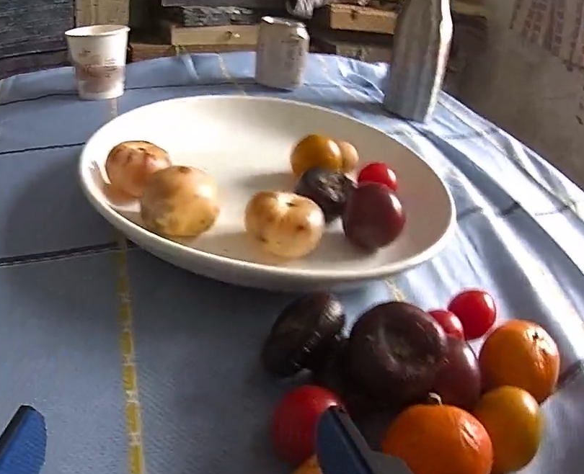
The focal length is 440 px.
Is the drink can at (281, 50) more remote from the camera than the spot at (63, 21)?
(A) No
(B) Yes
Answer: A
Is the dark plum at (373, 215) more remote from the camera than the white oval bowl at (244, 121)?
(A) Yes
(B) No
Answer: B
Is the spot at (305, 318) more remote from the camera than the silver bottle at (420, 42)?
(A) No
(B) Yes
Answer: A
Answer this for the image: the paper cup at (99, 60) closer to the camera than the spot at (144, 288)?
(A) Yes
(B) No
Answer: B
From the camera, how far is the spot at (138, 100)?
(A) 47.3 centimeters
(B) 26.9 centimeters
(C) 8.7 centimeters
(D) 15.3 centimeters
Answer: A
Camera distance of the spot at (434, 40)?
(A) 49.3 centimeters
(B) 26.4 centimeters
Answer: A
